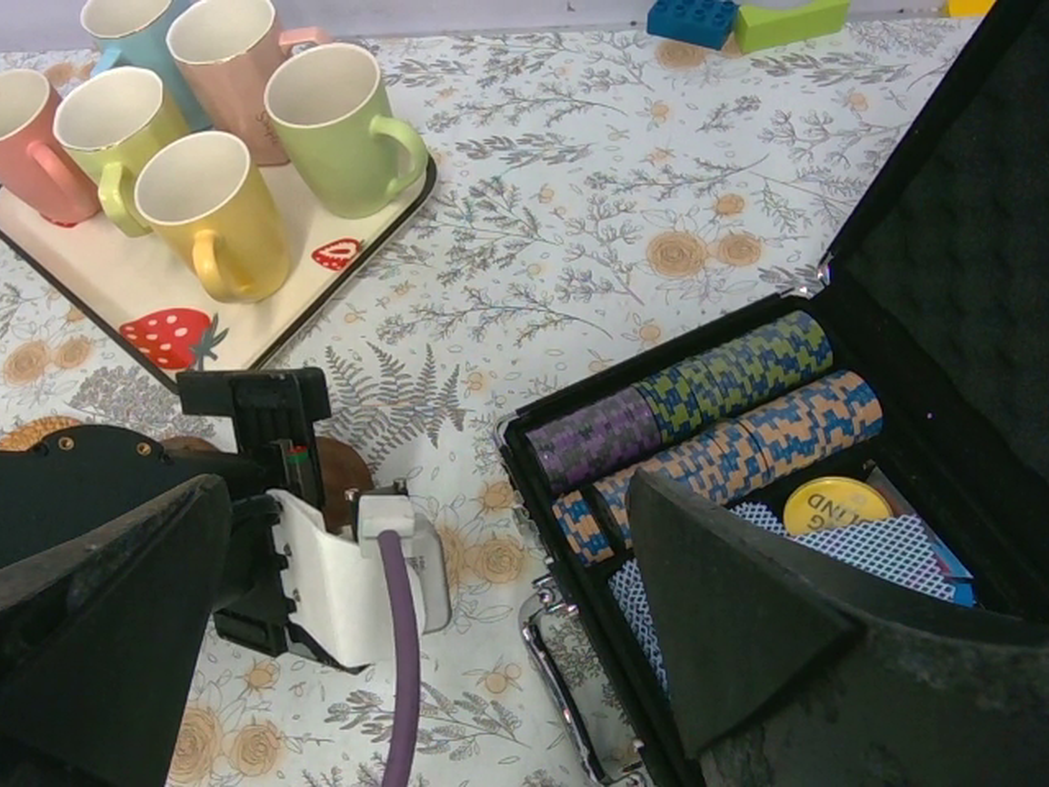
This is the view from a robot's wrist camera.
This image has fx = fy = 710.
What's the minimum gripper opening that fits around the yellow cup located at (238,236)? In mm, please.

It's about 72 millimetres across.

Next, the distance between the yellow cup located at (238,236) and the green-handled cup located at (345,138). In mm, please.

~95 millimetres

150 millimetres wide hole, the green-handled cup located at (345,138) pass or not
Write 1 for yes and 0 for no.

1

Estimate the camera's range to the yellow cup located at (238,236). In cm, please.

Its depth is about 46.2 centimetres.

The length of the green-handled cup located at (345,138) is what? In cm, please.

I'd say 11.6 centimetres.

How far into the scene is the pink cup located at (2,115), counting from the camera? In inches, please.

Roughly 21.6 inches from the viewpoint.

